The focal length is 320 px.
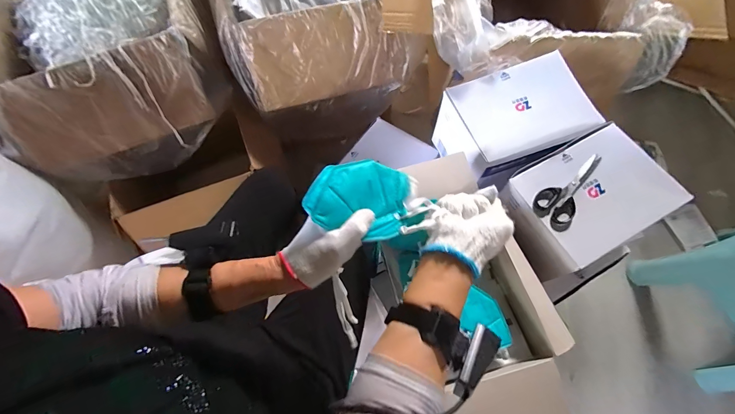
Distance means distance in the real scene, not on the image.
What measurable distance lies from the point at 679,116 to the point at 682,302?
87.6 centimetres

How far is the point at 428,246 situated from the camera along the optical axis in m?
0.369

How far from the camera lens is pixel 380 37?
79.9 centimetres

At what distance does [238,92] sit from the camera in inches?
34.97

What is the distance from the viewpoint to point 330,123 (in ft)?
3.213

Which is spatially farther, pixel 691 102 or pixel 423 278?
pixel 691 102

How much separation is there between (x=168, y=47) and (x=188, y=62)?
0.050 meters

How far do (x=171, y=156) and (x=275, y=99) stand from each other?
0.305 meters

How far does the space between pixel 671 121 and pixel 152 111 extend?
1896 mm

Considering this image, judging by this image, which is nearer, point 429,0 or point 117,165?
point 429,0

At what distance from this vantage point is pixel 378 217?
0.387 meters

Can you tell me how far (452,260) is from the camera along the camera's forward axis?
0.357 meters

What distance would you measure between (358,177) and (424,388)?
228mm

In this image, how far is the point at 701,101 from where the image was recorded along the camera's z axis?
1.308m

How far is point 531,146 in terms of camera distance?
633mm

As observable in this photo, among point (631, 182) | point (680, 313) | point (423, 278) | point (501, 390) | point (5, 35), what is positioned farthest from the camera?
point (680, 313)

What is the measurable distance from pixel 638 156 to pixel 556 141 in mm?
149

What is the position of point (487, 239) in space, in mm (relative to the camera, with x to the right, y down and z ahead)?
(134, 37, 363)

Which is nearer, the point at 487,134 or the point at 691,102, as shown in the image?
the point at 487,134

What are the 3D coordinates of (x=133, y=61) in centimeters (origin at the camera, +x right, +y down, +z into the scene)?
(-51.1, -31.8, 70.9)

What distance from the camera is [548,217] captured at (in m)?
0.574

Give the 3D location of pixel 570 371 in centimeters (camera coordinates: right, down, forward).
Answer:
(63.2, 51.3, 101.1)

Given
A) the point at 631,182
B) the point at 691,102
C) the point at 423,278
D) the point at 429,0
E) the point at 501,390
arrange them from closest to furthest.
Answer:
the point at 423,278
the point at 501,390
the point at 631,182
the point at 429,0
the point at 691,102
